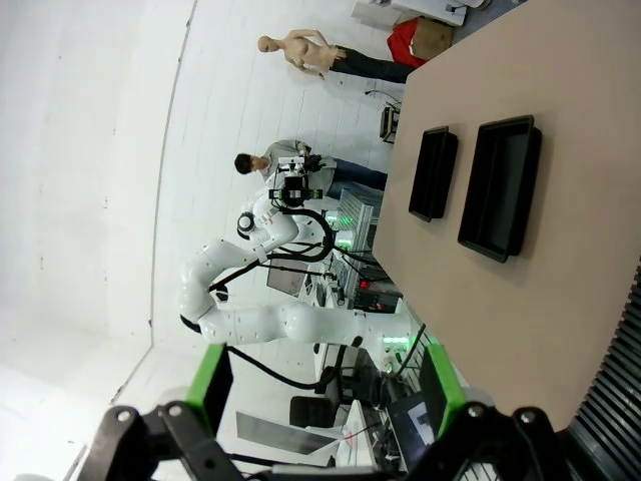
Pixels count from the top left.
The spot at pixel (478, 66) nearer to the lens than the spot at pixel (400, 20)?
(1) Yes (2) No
1
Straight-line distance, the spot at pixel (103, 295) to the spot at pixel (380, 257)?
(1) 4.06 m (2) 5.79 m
1
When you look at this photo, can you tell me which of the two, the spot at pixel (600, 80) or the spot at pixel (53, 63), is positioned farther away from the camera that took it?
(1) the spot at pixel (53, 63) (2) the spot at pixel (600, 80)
1
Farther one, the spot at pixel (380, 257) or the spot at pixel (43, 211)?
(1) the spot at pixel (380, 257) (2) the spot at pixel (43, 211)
2
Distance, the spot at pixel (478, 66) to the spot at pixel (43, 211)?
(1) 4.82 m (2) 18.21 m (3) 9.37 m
1
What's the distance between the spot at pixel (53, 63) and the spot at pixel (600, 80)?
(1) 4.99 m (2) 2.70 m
1
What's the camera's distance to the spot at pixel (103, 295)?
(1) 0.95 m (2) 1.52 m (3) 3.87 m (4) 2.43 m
3
